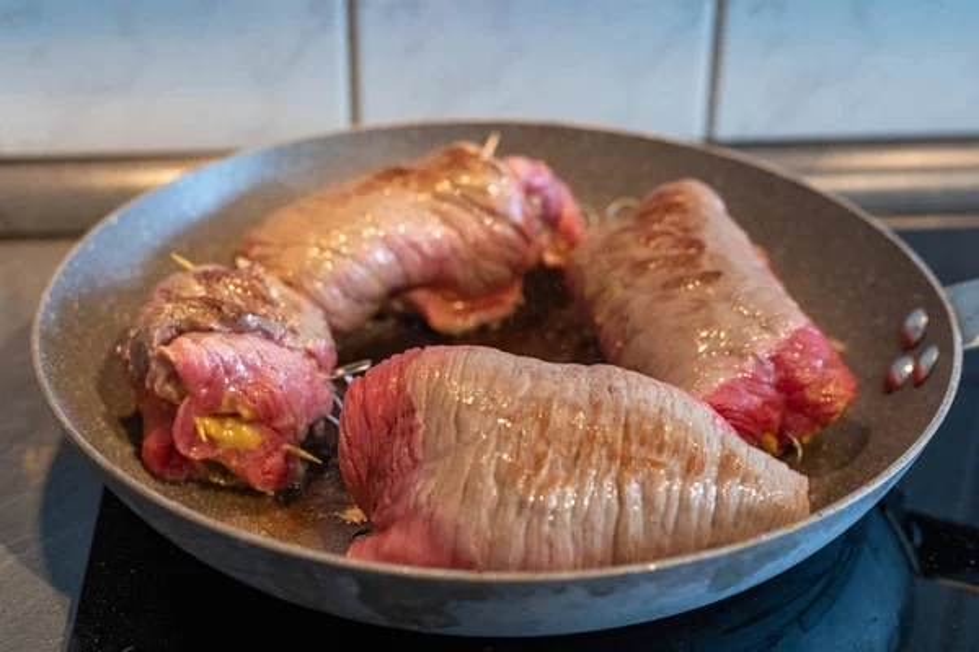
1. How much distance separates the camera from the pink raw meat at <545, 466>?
43.6 centimeters
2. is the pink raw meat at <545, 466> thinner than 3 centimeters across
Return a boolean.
False
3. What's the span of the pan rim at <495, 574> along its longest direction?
24.4 centimeters
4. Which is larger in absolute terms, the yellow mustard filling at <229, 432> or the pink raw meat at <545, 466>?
The pink raw meat
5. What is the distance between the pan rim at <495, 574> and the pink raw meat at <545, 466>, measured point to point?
4.4 centimeters
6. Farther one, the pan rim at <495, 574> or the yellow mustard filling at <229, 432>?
The yellow mustard filling
